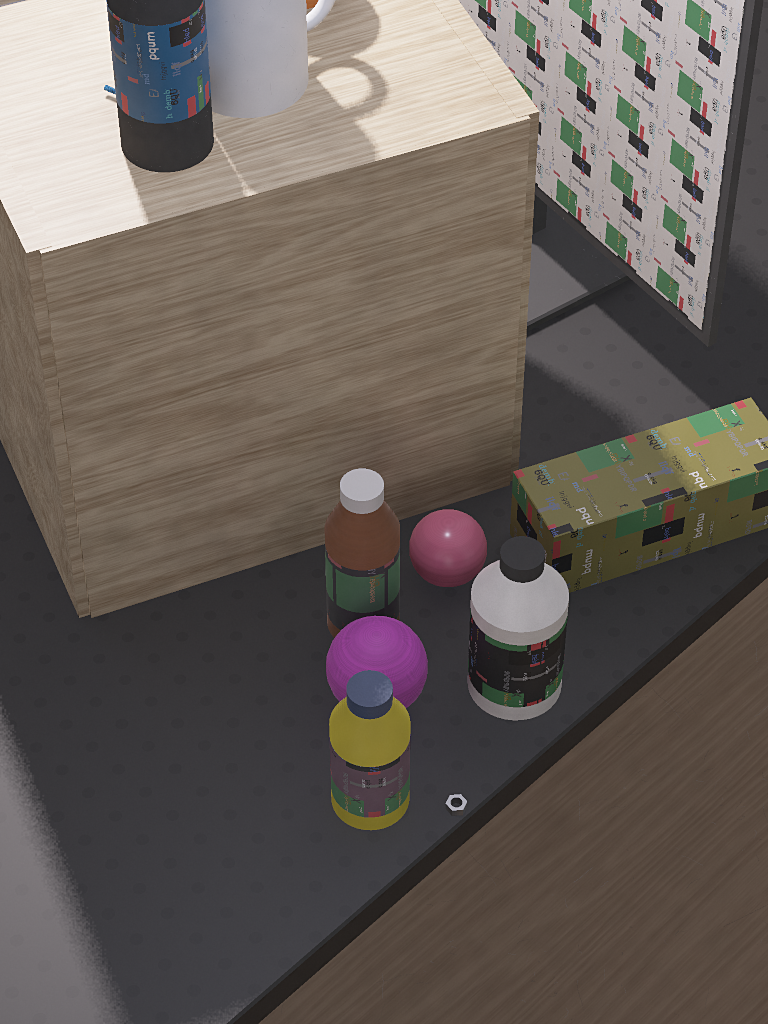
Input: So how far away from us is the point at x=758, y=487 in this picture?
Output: 1.81 m.
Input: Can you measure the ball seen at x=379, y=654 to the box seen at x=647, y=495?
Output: 0.24 m.
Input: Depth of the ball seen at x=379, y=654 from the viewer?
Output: 1.69 m.
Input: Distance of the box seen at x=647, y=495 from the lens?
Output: 1.78 m.
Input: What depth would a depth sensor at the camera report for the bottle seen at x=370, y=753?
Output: 1.61 m.
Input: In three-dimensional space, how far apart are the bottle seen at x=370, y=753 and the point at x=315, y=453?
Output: 0.26 m.
